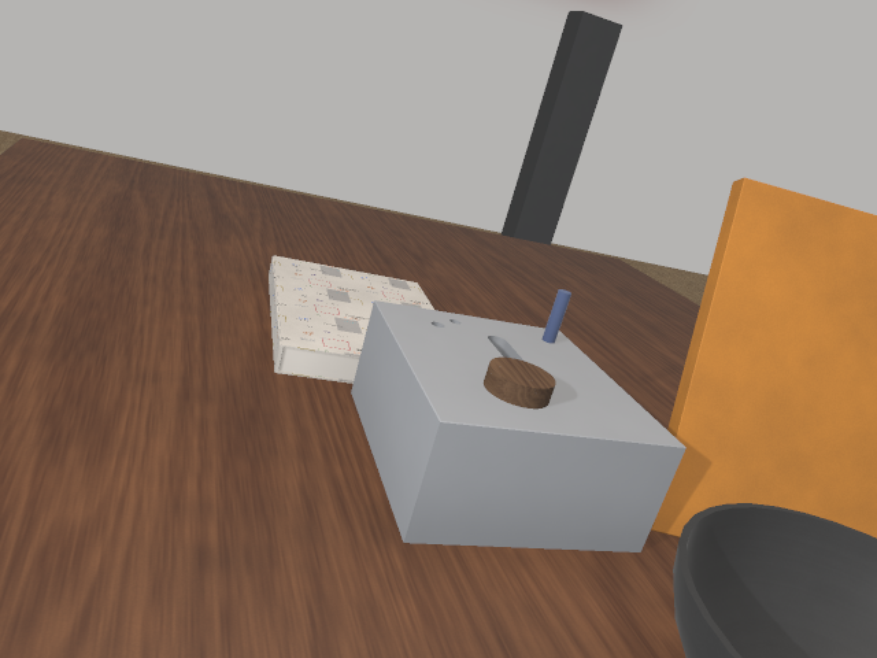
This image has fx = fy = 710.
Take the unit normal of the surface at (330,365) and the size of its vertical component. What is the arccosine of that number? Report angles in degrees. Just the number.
90
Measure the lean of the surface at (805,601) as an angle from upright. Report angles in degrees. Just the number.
40
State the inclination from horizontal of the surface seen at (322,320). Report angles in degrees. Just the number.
0
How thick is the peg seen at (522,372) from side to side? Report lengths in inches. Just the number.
1.3
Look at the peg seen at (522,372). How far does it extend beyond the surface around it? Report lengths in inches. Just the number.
0.4
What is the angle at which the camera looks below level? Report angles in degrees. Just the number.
19
